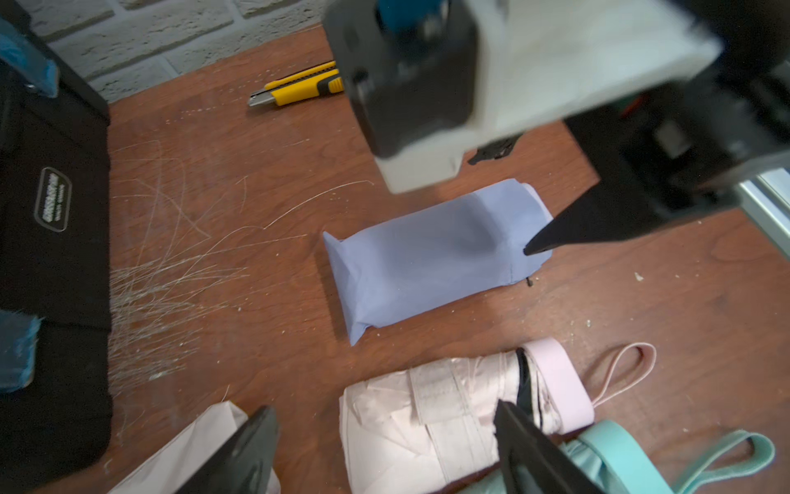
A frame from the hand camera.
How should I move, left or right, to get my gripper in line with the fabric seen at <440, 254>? right
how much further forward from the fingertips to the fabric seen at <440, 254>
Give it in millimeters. 124mm
